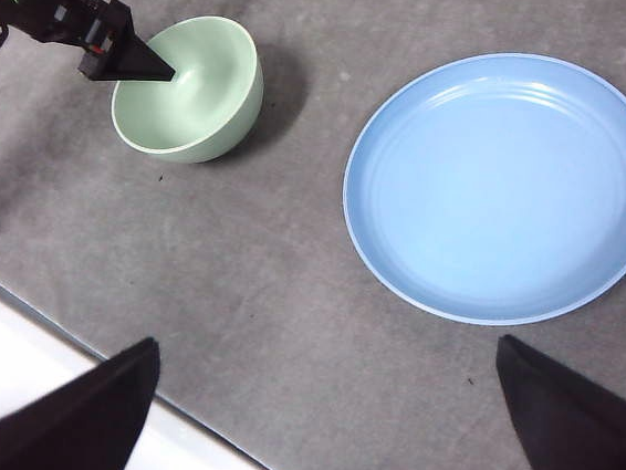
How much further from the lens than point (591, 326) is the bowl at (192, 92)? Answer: 17.0 cm
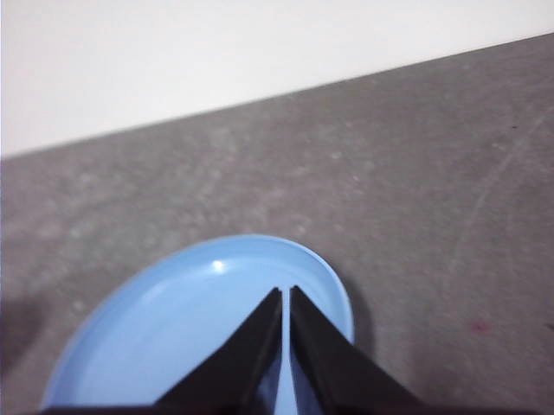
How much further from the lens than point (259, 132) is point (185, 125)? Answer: 12.0 cm
